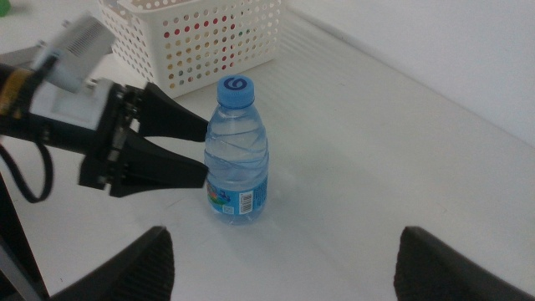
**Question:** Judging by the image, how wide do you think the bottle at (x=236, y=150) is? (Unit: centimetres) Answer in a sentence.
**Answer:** The true width of the bottle at (x=236, y=150) is 6 cm.

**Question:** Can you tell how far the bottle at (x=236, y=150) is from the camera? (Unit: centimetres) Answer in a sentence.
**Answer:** The bottle at (x=236, y=150) has a depth from the camera of 33 cm.

